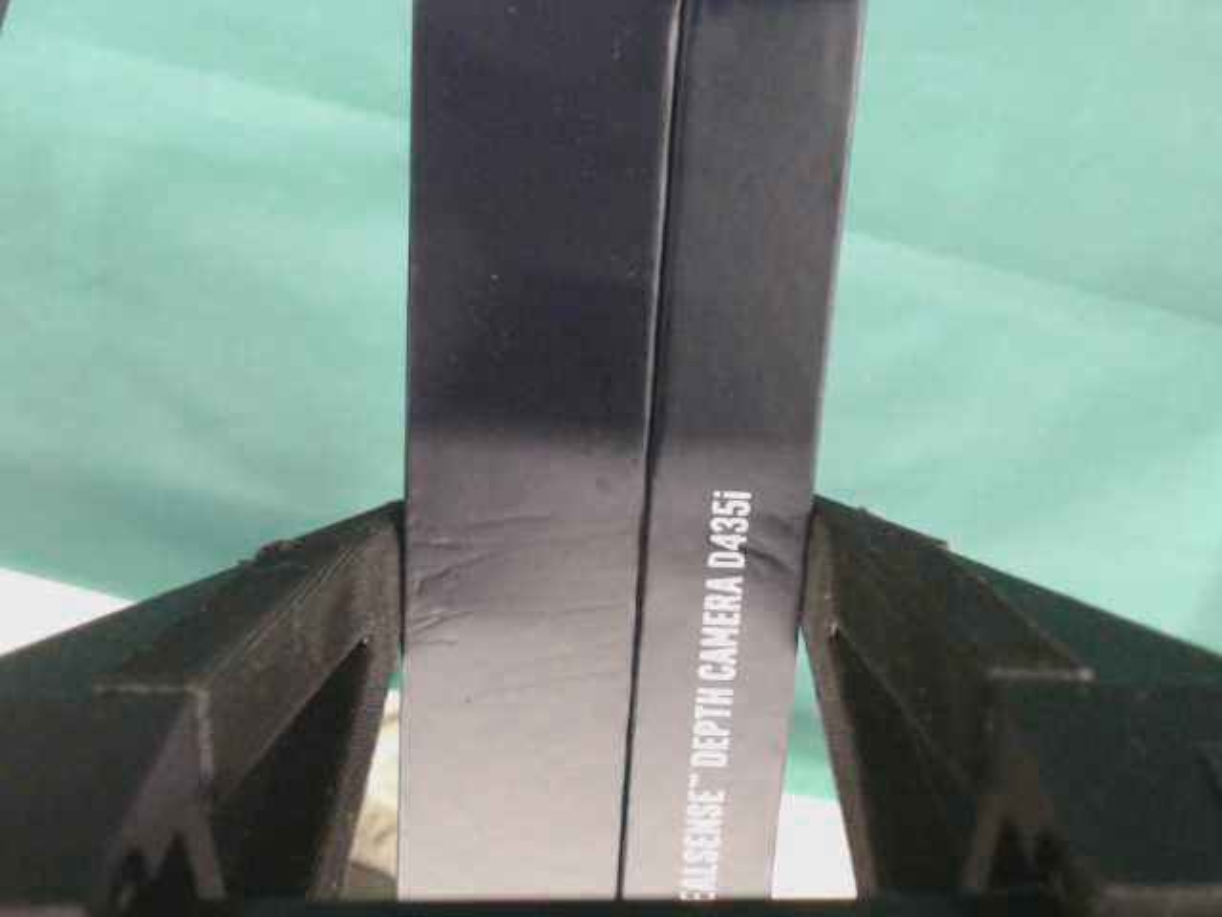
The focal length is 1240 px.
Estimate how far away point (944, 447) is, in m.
0.483
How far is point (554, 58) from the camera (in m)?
0.132
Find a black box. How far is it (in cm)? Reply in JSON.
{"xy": [766, 81], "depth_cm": 13.4}
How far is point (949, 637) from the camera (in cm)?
10.3
